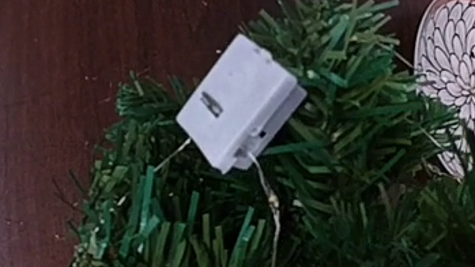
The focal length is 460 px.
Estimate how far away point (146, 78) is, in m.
0.316
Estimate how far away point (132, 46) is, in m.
0.316
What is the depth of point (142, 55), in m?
0.318
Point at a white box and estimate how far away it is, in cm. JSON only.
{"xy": [240, 100], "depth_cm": 10.3}
